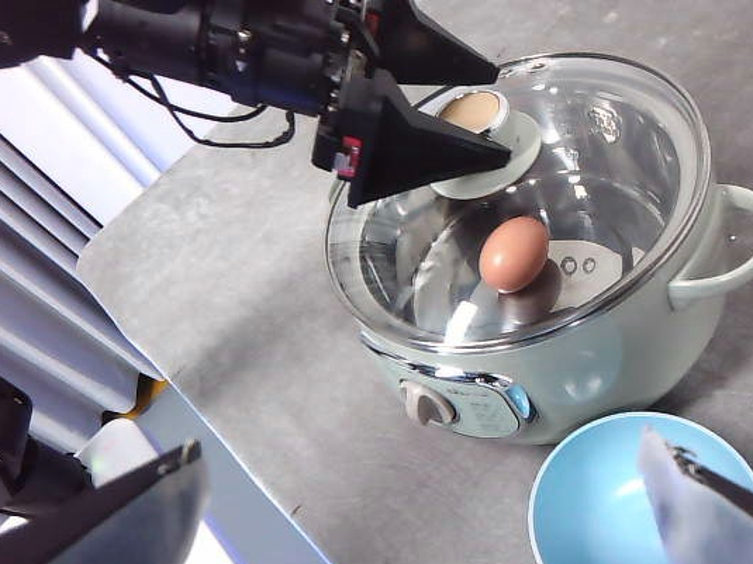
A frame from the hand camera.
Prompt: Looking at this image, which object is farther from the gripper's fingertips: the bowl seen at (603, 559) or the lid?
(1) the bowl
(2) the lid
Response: 2

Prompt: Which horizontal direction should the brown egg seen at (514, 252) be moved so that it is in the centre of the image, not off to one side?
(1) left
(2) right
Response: 1

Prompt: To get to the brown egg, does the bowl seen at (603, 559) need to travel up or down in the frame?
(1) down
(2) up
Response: 2

